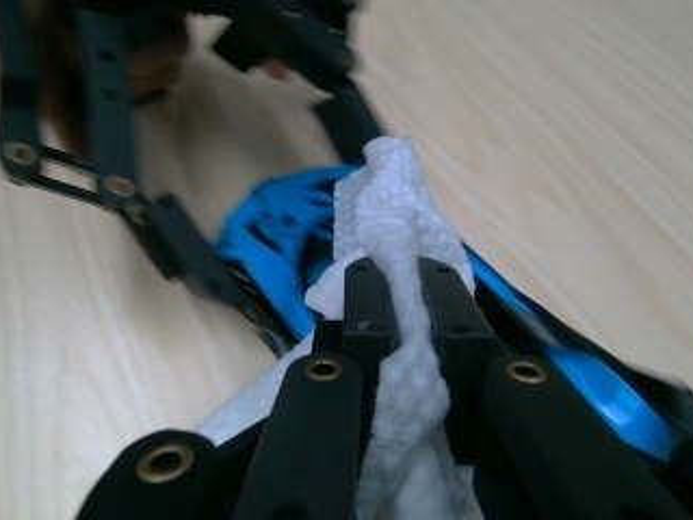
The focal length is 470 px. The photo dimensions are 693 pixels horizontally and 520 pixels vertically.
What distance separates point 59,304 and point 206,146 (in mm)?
83

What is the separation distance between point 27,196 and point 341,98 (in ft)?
0.40

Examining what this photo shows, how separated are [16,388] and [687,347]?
216 millimetres

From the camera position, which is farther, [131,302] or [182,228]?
[131,302]

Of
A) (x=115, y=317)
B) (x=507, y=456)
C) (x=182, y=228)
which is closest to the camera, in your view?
(x=507, y=456)

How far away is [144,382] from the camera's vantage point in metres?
0.14

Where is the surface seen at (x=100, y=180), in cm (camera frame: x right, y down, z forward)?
(-6.2, -2.0, 11.8)

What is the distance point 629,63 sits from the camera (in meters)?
0.26

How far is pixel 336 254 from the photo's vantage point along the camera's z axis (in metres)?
0.13

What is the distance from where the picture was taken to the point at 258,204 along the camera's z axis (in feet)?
0.53

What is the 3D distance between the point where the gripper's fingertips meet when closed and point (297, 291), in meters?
0.03

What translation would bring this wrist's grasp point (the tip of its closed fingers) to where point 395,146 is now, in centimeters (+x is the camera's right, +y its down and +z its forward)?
(0.5, -4.0, 2.7)

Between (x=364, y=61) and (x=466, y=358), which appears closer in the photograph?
(x=466, y=358)

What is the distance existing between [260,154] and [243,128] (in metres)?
0.02

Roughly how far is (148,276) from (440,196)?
0.11 m

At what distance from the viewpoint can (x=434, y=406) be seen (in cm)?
7.2

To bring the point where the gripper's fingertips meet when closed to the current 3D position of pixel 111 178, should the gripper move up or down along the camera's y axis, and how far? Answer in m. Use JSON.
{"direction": "up", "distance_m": 0.027}

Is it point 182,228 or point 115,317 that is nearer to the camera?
point 182,228

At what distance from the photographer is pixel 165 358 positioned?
0.14 m

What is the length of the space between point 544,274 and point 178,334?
0.428 ft

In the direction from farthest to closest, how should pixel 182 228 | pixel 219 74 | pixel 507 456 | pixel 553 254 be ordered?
pixel 219 74 → pixel 553 254 → pixel 182 228 → pixel 507 456

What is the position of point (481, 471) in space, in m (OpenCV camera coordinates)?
(0.020, 0.031, 0.069)

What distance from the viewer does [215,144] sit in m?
0.20

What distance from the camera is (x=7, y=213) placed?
0.555ft

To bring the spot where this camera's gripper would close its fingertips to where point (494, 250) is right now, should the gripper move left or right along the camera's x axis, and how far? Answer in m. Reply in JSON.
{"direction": "right", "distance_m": 0.047}

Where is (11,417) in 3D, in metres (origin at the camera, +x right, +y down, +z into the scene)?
(-0.094, 0.044, 0.131)

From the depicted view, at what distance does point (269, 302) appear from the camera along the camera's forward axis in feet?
0.43
